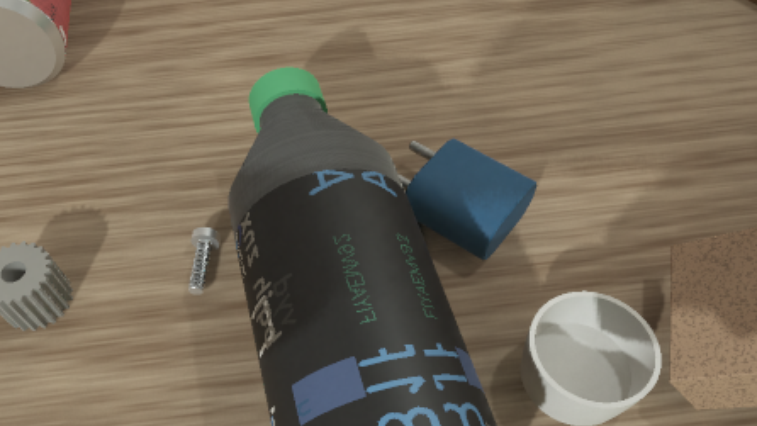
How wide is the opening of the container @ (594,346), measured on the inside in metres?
Approximately 0.038 metres.
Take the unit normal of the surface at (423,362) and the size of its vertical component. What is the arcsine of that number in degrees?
Approximately 68 deg.
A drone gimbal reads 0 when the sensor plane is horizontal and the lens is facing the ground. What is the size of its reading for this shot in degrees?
Approximately 37 deg.
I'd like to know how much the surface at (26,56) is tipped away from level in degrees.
Approximately 90 deg.
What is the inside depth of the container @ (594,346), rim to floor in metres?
Approximately 0.018 metres.
